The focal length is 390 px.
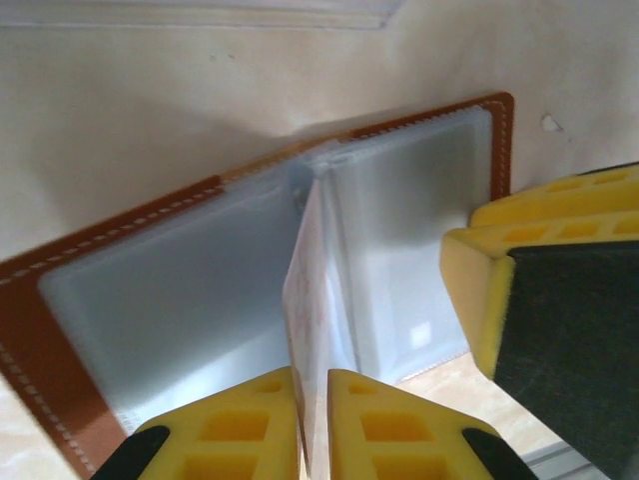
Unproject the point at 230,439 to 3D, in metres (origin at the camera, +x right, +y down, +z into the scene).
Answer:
(-0.015, 0.036, 0.072)

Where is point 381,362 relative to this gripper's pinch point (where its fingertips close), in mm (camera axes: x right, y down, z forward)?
(25, 9, 51)

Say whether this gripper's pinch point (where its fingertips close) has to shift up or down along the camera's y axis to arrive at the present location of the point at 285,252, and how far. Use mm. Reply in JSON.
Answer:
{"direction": "up", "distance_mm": 31}

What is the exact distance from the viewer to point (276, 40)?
0.10 m

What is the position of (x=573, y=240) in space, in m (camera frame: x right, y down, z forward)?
(0.055, -0.001, 0.081)

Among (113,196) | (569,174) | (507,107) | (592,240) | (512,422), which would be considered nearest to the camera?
(592,240)

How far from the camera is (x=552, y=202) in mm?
118

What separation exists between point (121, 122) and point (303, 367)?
0.242ft

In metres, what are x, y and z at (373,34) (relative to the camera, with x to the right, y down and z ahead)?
(0.017, -0.058, 0.109)

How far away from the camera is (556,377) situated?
8.5 centimetres

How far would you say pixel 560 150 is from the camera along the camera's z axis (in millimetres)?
149

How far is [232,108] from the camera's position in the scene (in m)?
0.10

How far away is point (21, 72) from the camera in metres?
0.09

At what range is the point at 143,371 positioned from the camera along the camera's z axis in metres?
0.12

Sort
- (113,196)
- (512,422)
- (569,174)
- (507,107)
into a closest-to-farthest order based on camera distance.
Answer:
(113,196)
(507,107)
(569,174)
(512,422)

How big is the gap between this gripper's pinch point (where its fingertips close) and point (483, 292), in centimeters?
4.6

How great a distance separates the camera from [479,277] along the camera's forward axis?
9.5 cm

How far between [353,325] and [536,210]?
6.8cm

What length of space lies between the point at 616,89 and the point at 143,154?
16.8 cm

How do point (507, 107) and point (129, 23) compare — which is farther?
point (507, 107)

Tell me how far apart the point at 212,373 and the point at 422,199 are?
0.09 m

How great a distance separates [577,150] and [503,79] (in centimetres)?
5.0

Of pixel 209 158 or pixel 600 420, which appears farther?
pixel 209 158

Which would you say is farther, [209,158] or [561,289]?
[209,158]

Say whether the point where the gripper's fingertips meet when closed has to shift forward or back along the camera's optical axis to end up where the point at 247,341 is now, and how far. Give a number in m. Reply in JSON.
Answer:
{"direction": "forward", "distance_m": 0.035}

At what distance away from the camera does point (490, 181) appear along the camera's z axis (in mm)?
140
